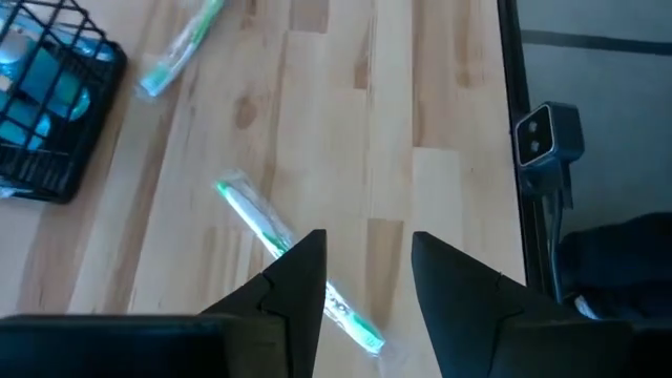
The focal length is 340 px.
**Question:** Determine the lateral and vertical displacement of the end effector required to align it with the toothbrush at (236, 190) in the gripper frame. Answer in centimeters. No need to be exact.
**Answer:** Left by 10 cm, then down by 4 cm.

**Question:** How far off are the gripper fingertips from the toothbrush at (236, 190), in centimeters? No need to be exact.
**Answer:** Around 20 cm.

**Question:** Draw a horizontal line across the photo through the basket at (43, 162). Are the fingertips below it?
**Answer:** Yes.

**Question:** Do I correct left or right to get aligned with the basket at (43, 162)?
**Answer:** Left.

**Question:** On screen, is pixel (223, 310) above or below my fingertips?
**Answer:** Below.

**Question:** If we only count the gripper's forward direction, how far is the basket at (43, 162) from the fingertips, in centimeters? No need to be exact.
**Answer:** Around 17 cm.

